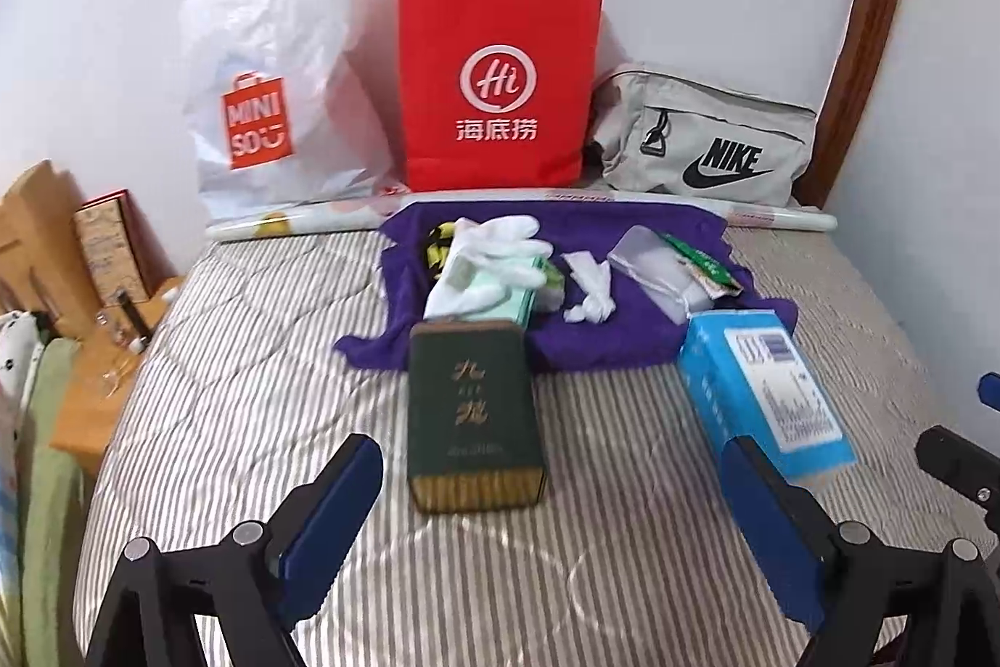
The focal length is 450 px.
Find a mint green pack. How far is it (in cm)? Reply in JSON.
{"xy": [508, 303], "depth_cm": 35.3}
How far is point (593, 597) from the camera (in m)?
0.24
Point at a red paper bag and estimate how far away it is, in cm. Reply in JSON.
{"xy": [501, 89], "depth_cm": 46.7}
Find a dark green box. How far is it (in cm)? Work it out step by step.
Location: (475, 416)
Opposite edges: (408, 417), (534, 415)
Span in pixels = √((534 − 408)² + (417 − 415)²) = 126 px
True span ≈ 7.6 cm
Distance = focal length × true span ÷ span in pixels = 450 × 7.6 ÷ 126 = 27.1 cm
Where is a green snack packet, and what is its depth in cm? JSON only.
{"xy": [697, 271], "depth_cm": 41.7}
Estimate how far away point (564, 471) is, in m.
0.30
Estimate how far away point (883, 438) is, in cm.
33.8
